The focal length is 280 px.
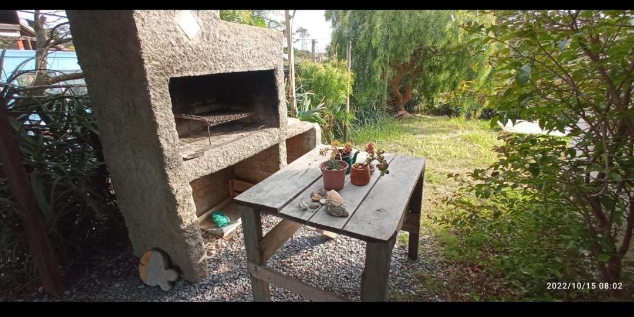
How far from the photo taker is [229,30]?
214cm

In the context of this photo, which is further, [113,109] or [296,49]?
[296,49]

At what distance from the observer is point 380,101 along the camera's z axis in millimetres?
7426

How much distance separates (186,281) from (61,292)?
0.84m

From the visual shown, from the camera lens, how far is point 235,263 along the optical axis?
242 centimetres

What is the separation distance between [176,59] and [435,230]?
2.71m

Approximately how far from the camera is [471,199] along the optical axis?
11.0 feet

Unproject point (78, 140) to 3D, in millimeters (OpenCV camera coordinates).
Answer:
(-1852, -141, 2176)

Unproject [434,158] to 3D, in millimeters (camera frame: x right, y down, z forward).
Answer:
(1949, 0, 4664)

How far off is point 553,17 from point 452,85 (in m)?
7.04

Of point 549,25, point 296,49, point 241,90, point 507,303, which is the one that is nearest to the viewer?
point 549,25

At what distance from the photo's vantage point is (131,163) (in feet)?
6.29

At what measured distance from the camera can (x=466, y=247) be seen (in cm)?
244

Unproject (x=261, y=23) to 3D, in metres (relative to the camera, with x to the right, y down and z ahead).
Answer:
(-0.92, -2.24, 4.62)

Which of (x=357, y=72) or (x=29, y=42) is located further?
(x=357, y=72)

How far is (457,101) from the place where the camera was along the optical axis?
220cm

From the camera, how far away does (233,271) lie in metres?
2.33

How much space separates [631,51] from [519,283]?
1387 millimetres

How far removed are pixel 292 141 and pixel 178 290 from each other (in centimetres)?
193

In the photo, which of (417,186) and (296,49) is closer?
(417,186)

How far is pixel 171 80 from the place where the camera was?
8.79 ft

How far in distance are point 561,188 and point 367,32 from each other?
6011 mm

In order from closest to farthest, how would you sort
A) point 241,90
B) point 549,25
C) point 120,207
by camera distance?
point 549,25, point 120,207, point 241,90
